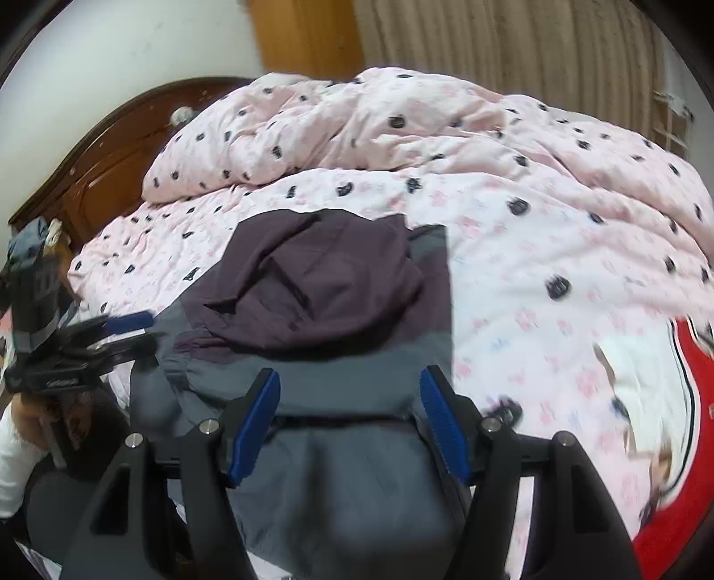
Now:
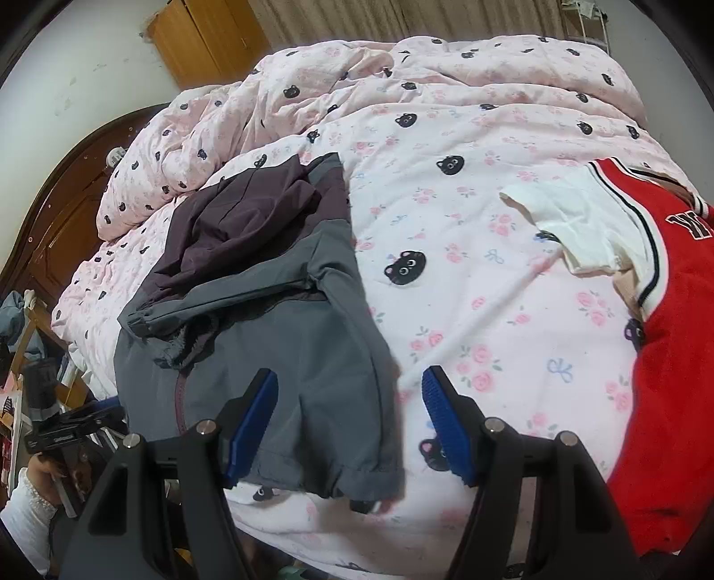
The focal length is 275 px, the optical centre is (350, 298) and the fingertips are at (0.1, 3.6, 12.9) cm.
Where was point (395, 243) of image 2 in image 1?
[494, 379]
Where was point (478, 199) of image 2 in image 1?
[573, 342]
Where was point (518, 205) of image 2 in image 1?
[607, 363]
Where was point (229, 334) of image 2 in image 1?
[297, 438]
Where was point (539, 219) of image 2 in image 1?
[618, 383]
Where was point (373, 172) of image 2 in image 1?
[475, 262]
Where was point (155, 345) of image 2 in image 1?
[193, 404]
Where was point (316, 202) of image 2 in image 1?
[418, 291]
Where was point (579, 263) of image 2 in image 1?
[635, 447]
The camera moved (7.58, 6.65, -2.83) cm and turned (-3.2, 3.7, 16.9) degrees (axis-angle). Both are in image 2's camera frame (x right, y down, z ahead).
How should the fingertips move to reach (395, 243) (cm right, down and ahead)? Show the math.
Match in image 1: (494, 379)
Lens distortion: too large to triangulate
Estimated depth ≈ 22.7 cm
Right of the camera ≈ 3.8 cm
Down from the camera ≈ -4.7 cm
Offset = (right, down, depth) - fingertips = (3.8, -4.7, 22.7) - (0.1, 3.6, 12.9) = (3.7, -8.3, 9.8) cm
Would closing now pinch that exact spot? no
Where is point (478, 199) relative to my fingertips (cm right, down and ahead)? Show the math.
Match in image 1: (573, 342)
Lens distortion: too large to triangulate
Estimated depth ≈ 23.5 cm
Right of the camera ≈ 12.5 cm
Down from the camera ≈ -9.7 cm
Offset = (right, down, depth) - fingertips = (12.5, -9.7, 23.5) - (0.1, 3.6, 12.9) = (12.4, -13.3, 10.6) cm
Would closing now pinch that exact spot? no
